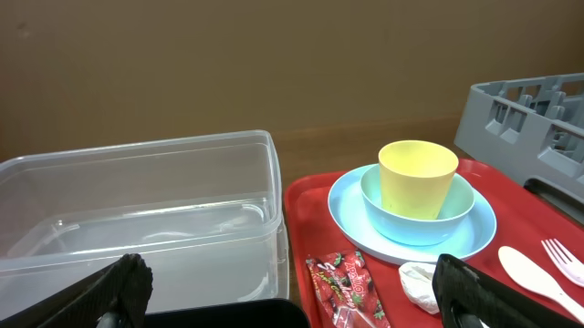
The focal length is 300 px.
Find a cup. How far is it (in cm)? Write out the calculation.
Pixel: (418, 163)
Edges: (399, 214), (424, 141)
Apparent span = √((424 − 399)² + (214 − 141)²) = 77 px
Physical span ≈ 8.5 cm
Distance = focal length × physical span ÷ apparent span = 300 × 8.5 ÷ 77 = 33.1 cm
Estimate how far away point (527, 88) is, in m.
0.49
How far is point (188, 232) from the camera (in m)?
0.37
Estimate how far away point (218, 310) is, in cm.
23.0
